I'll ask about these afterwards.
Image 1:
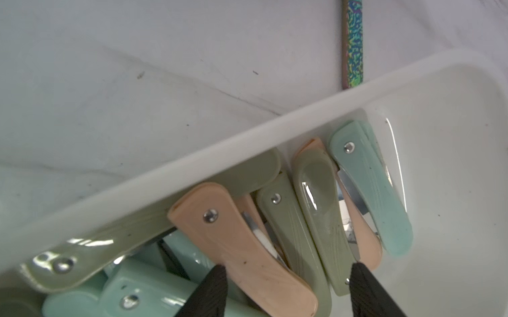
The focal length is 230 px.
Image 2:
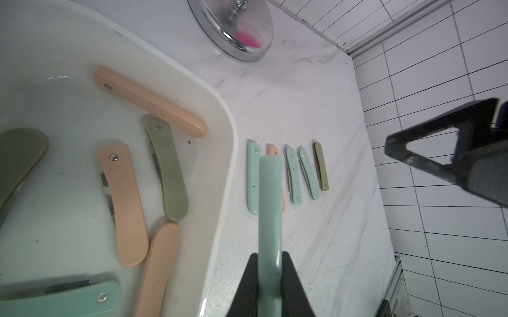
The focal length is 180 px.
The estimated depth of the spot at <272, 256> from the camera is 3 inches.
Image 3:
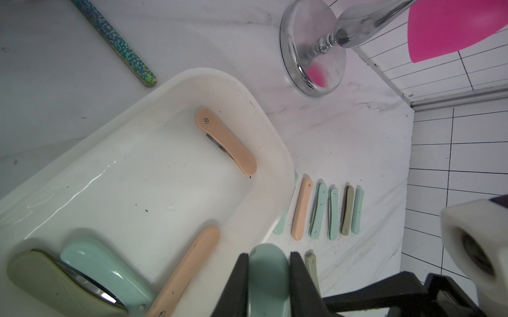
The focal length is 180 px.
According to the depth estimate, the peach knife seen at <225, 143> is 9 inches from the camera.
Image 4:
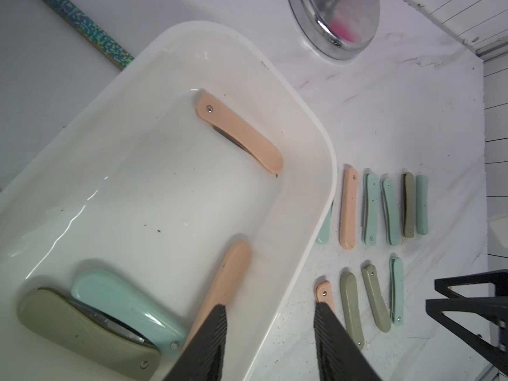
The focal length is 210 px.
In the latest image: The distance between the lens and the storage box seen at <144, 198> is 7 inches.
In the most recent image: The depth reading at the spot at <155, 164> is 7 inches.
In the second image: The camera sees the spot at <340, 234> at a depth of 16 inches.
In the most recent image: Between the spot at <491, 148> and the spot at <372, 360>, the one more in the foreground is the spot at <372, 360>.
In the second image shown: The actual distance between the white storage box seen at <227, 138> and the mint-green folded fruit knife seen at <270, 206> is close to 5 inches.
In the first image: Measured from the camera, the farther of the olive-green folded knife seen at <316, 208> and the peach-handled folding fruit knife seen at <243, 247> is the olive-green folded knife.
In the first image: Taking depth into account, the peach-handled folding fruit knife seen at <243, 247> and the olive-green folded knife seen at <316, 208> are 2 inches apart.
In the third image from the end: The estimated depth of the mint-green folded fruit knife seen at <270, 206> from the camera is 3 inches.
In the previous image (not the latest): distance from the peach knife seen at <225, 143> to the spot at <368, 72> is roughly 17 inches
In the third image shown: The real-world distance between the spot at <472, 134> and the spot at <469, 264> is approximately 29 inches.
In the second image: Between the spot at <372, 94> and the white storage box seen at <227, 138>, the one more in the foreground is the white storage box seen at <227, 138>.
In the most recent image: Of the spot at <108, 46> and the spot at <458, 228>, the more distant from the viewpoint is the spot at <458, 228>.
